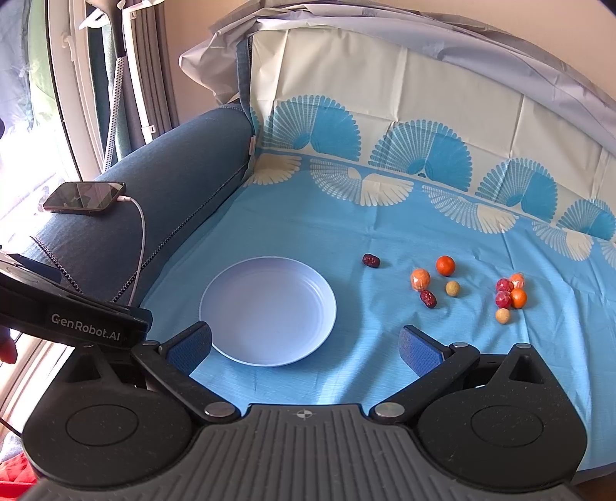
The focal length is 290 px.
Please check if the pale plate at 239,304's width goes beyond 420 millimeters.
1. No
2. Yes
1. No
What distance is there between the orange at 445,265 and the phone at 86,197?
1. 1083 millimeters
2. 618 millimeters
2. 618 millimeters
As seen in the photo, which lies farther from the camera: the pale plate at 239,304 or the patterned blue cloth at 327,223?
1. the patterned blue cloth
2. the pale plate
1. the patterned blue cloth
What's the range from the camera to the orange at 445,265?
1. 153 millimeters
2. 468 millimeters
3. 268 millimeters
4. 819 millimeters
2. 468 millimeters
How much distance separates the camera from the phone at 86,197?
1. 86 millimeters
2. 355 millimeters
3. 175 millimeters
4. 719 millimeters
2. 355 millimeters
